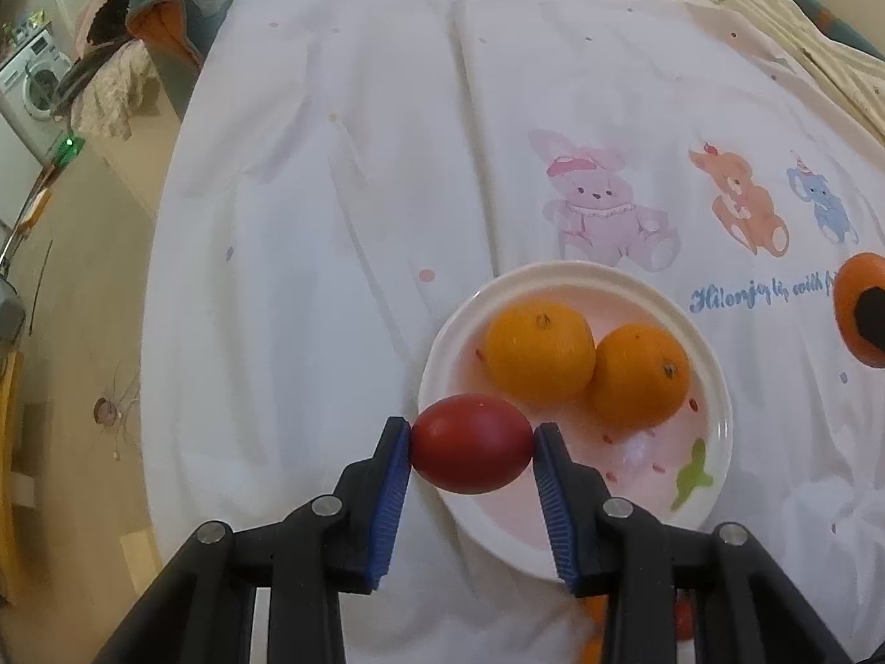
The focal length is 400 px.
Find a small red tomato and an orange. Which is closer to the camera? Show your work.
Small red tomato: pixel (469, 443), depth ≈ 10.8 cm
Orange: pixel (538, 347), depth ≈ 20.1 cm
Comparison: 10.8 < 20.1
Answer: small red tomato
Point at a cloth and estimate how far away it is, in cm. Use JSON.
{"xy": [348, 187], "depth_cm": 28.3}
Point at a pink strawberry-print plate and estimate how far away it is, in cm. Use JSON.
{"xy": [670, 469], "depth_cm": 22.1}
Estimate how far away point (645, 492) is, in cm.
21.6
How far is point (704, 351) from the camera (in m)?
0.237
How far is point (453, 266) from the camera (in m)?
0.267
